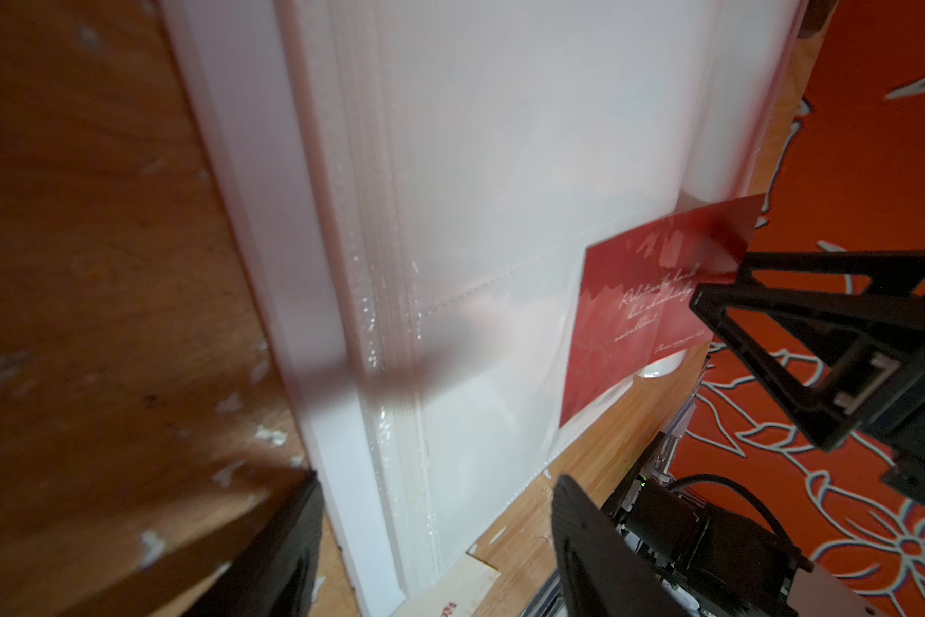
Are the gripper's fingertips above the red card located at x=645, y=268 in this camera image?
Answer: No.
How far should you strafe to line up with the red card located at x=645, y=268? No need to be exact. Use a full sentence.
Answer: For the fingers to line up with the red card located at x=645, y=268, the hand should shift 9 cm to the right.
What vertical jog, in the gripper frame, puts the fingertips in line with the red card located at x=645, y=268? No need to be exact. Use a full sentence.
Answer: The gripper's vertical error to the red card located at x=645, y=268, expressed in its own frame, is 3 cm up.
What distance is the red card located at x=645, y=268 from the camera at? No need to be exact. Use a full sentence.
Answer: The red card located at x=645, y=268 has a depth from the camera of 15 cm.
